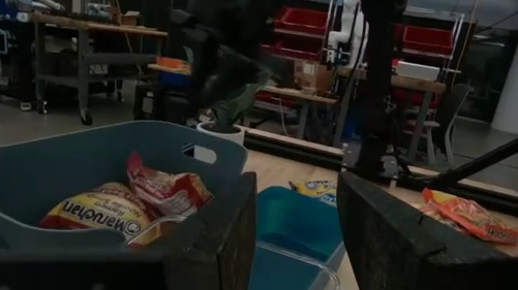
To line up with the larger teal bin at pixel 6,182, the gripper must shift left.
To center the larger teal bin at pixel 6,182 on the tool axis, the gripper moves 28 centimetres left and 10 centimetres down.
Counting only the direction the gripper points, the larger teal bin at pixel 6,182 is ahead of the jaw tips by 20 centimetres.
